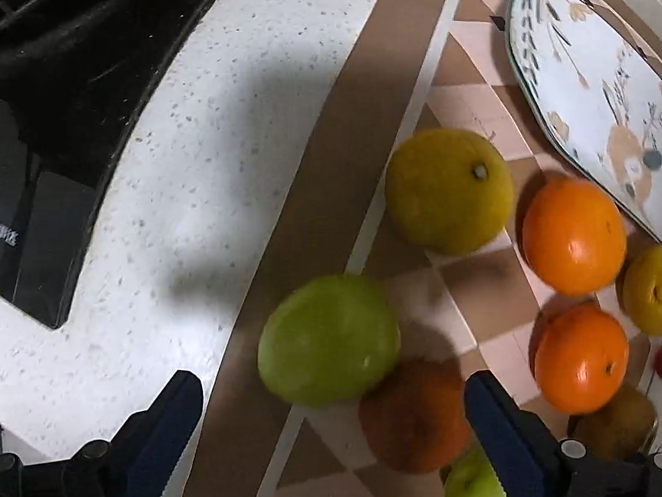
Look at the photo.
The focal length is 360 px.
**In the photo, does the oval patterned plate at (599, 101) lie right or left of the green apple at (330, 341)?**
right

**Is the width of the green apple too great for fingers that open to 9 cm? Yes or no?**
no

**quick one: in the image, would the green apple go down or up to get to the oval patterned plate at (599, 101)?**
up

